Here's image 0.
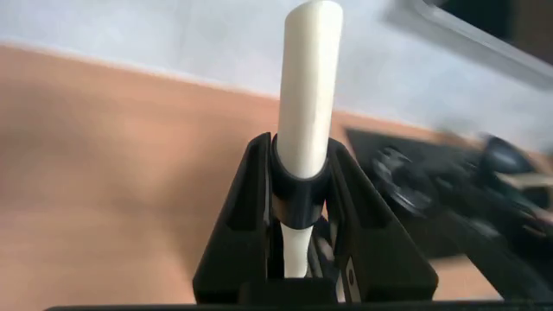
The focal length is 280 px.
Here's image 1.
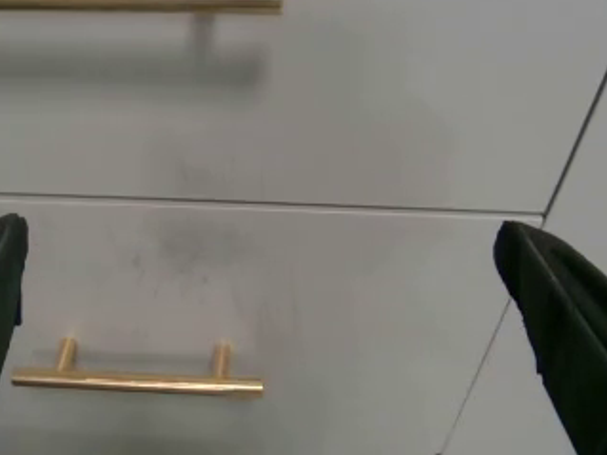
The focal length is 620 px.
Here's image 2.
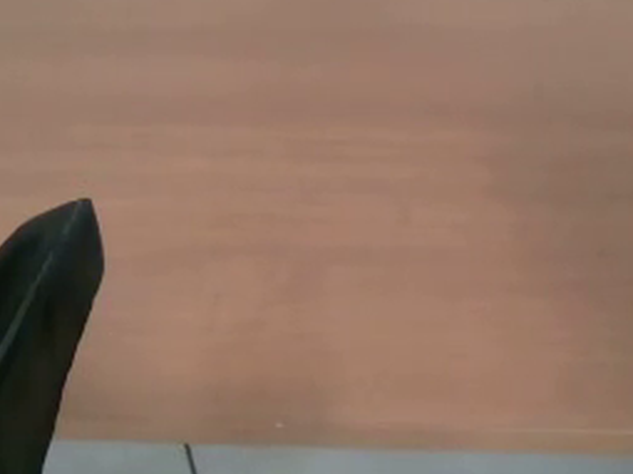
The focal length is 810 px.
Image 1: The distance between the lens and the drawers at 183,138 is 274 mm.
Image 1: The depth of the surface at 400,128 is 286 mm.
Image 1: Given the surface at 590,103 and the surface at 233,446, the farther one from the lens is the surface at 233,446.
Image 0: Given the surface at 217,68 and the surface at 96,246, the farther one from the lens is the surface at 217,68.
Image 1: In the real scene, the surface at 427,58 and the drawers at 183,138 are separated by 107 mm, point to point.
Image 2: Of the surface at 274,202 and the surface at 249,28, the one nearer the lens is the surface at 274,202.
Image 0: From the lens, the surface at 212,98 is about 699 mm away.
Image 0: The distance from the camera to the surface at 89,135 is 507 mm.
